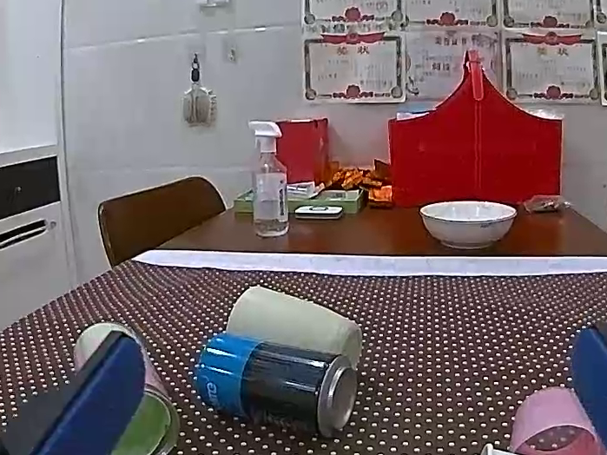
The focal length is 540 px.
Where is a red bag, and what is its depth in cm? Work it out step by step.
Pixel: (473, 157)
Edge pixels: (388, 129), (562, 129)
Size in the image = 562 - 388 = 174 px
Real size ≈ 40.8 cm
Distance = focal length * real size / size in the image = 540 * 40.8 / 174 = 126.6 cm
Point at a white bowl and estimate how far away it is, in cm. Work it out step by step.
Pixel: (469, 222)
Edge pixels: (424, 227), (512, 223)
Size in the image = sqrt((512 - 424)^2 + (227 - 223)^2) = 88 px
Real size ≈ 14.7 cm
Distance = focal length * real size / size in the image = 540 * 14.7 / 88 = 90.2 cm
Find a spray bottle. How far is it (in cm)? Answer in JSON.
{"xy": [269, 183], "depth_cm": 99.8}
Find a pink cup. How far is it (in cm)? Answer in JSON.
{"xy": [556, 422], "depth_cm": 27.9}
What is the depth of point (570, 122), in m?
1.362
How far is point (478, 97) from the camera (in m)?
1.169
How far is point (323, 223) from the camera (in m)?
1.080
